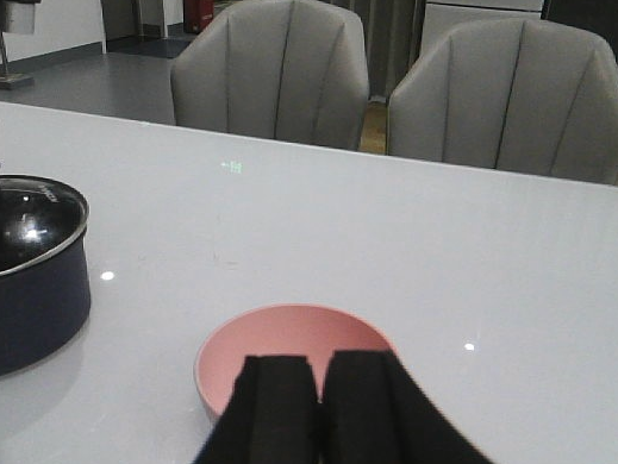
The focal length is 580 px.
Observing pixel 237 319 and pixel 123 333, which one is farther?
pixel 123 333

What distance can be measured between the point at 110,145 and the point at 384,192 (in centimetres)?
43.3

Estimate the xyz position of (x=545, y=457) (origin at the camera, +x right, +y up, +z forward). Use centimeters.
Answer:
(15.8, -15.0, 39.3)

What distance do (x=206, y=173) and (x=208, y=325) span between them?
36.4 centimetres

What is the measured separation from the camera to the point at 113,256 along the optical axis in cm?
60.3

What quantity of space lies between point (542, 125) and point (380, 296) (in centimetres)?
82.9

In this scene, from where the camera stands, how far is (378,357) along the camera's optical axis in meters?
0.108

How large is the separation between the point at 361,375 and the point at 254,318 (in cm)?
33.4

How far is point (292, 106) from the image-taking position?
1417 mm

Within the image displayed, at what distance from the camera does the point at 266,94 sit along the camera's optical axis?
1.434 meters

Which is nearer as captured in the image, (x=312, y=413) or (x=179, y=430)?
(x=312, y=413)

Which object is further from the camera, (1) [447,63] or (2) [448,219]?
(1) [447,63]

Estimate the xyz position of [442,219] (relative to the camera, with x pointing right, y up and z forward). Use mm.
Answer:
(163, 15, 717)

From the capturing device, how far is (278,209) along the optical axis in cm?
72.6

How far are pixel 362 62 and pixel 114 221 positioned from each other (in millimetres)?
794

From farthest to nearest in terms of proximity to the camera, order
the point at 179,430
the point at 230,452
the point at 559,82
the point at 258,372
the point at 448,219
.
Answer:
the point at 559,82, the point at 448,219, the point at 179,430, the point at 258,372, the point at 230,452

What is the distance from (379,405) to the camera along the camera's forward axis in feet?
0.303

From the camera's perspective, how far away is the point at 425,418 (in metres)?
0.089

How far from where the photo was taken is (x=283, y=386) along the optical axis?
9.7 cm

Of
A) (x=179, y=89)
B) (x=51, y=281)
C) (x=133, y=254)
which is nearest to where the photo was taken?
(x=51, y=281)

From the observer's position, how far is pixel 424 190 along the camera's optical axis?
0.800 meters

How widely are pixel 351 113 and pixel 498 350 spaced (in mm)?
867

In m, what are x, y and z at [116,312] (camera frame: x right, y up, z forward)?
(-0.169, -0.071, 0.515)
